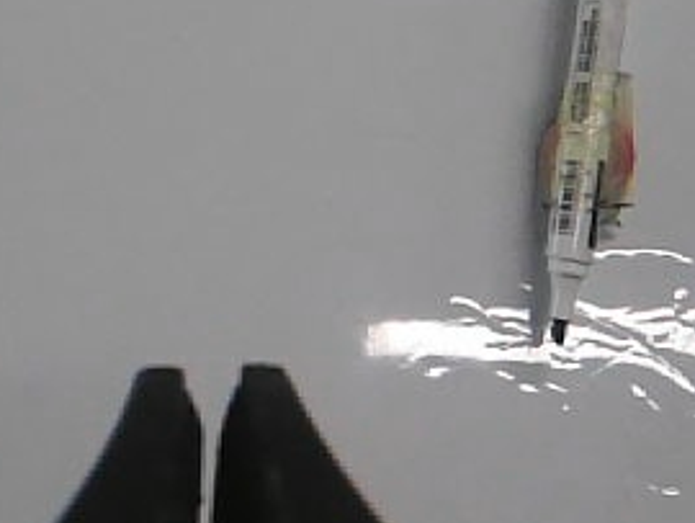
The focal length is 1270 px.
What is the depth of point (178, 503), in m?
0.089
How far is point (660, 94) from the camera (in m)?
0.429
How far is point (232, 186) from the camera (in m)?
0.429
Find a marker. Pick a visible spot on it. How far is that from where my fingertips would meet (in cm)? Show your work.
Where the fingertips would meet: pixel (205, 459), depth ≈ 11.6 cm
Marker: pixel (588, 142), depth ≈ 40.0 cm
Ahead = object depth - fingertip depth = 40.0 - 11.6 = 28.4 cm
Right of the fingertips ≈ 11.9 cm
Down from the fingertips ≈ -1.9 cm
Straight-line distance = sqrt(ahead^2 + right^2 + down^2) = sqrt(28.4^2 + 11.9^2 + (-1.9)^2) = 30.9 cm
